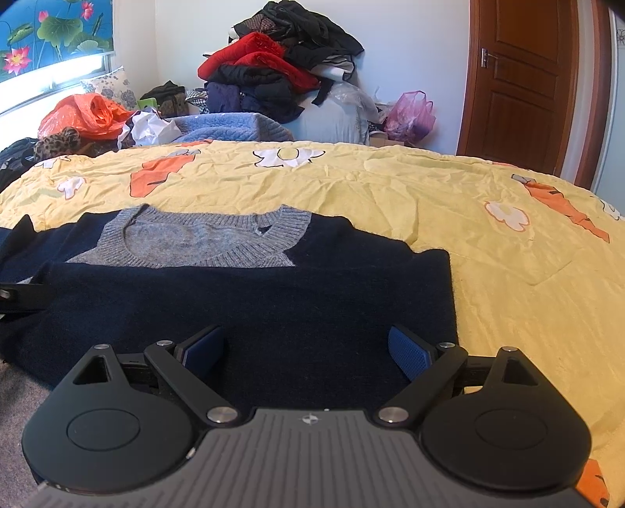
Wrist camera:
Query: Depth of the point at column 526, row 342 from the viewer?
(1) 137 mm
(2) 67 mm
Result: 1
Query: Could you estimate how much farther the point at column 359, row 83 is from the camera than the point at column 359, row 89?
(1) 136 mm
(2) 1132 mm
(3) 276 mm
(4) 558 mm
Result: 3
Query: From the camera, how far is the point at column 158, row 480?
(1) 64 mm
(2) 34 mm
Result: 2
